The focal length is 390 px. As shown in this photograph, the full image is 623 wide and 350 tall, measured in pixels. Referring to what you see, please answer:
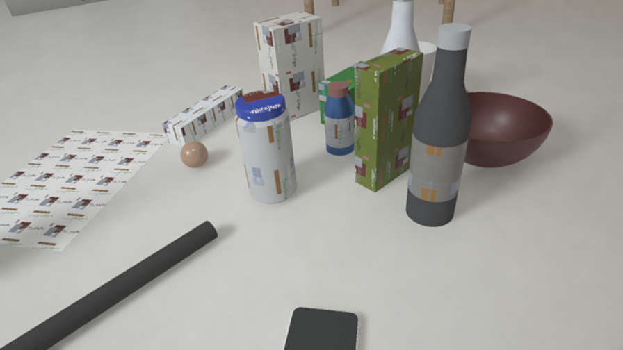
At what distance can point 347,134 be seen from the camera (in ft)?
2.00

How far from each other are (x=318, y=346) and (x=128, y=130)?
1.903 ft

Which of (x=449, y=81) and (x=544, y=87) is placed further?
(x=544, y=87)

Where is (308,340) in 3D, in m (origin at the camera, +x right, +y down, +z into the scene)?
(-0.003, 0.153, 0.365)

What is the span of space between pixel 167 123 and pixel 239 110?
0.27 meters

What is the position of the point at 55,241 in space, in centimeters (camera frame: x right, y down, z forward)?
(-33.2, 8.6, 51.1)

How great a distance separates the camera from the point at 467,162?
1.845ft

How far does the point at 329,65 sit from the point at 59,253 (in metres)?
0.69

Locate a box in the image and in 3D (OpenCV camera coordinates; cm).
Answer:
(202, 116), at (-19.3, -10.4, 70.1)

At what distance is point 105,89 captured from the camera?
931 millimetres

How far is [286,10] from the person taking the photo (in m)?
1.46

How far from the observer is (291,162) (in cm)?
52.3

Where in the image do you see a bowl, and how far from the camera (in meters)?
[504, 126], 0.624 meters

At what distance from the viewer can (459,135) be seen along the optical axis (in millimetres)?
413

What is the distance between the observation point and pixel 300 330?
0.37 metres

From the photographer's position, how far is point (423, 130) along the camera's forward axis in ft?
1.38

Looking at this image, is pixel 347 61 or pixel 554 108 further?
pixel 347 61

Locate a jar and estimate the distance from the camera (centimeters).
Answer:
(266,145), 48.3 centimeters

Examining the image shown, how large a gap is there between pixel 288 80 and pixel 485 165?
1.157 feet

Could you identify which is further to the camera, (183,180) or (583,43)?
(583,43)
